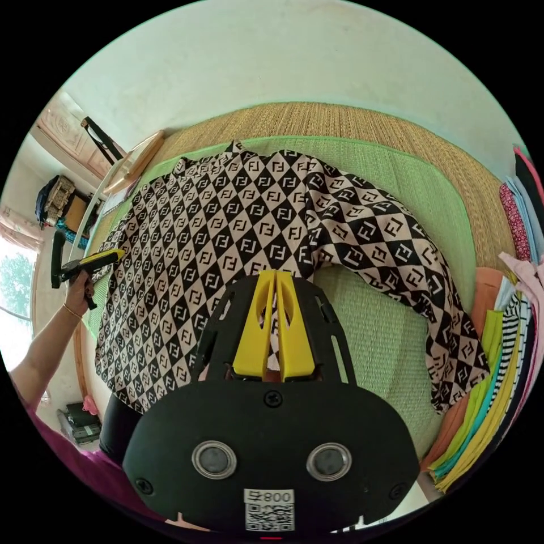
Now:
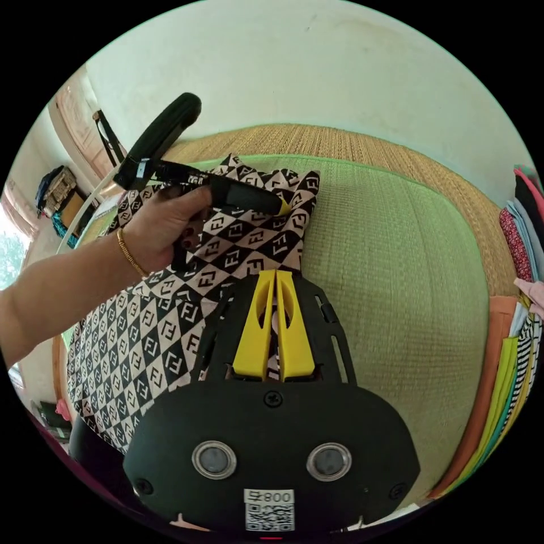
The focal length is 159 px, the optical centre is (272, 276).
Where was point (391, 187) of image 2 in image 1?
[376, 160]
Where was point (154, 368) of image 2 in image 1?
[180, 330]
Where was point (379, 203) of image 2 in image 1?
[363, 177]
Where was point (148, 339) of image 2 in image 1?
[173, 308]
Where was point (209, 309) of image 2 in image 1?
[221, 276]
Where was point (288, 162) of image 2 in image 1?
[278, 144]
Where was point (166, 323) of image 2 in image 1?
[187, 292]
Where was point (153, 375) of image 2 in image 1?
[180, 336]
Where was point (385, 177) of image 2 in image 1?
[371, 150]
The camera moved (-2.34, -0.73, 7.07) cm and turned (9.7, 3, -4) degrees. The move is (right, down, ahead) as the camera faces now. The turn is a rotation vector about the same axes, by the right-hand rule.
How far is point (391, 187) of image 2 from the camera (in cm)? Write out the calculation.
Same point in image 1: (376, 160)
Lens distortion: too large to triangulate
Depth ~ 32.3 cm
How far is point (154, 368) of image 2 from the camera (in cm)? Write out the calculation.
Same point in image 1: (180, 330)
Lens distortion: too large to triangulate
Depth ~ 21.3 cm
